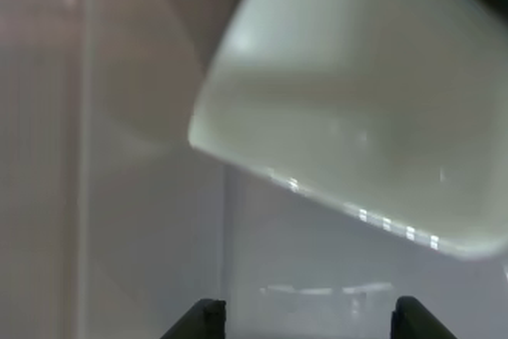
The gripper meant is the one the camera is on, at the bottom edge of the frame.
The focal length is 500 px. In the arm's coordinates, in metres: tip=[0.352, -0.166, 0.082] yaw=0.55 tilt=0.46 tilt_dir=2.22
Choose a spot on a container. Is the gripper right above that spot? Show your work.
Container: at (23, 228)
Where the gripper would land: (305, 239)
Offset right in the image ≈ -0.109 m
Offset up in the image ≈ 0.001 m
Image right, in the arm's axes = (cos(yaw), sin(yaw)) = (cos(0.55), sin(0.55)) = (0.853, 0.523)
Image up, in the arm's axes = (-sin(yaw), cos(yaw)) = (-0.523, 0.853)
Move = offset right × image right + offset up × image up = -0.109 × (0.853, 0.523) + 0.001 × (-0.523, 0.853) = (-0.093, -0.056) m
Goal = tip + move = (0.352, -0.166) + (-0.093, -0.056) = (0.259, -0.222) m
Length of the move = √((-0.093)² + (-0.056)²) = 0.109 m
Lined up (within 0.02 m)? 0.109 ≥ 0.02, so no
